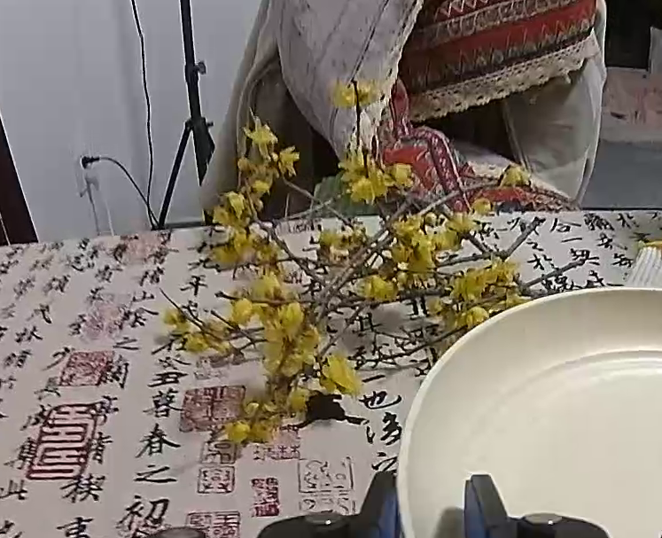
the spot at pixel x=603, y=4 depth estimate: 984 mm
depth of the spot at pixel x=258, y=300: 318 mm
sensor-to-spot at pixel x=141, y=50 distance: 1574 mm
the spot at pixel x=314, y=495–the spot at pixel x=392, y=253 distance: 138 mm
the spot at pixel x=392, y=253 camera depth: 365 mm
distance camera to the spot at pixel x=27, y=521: 291 mm
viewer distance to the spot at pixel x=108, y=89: 1604 mm
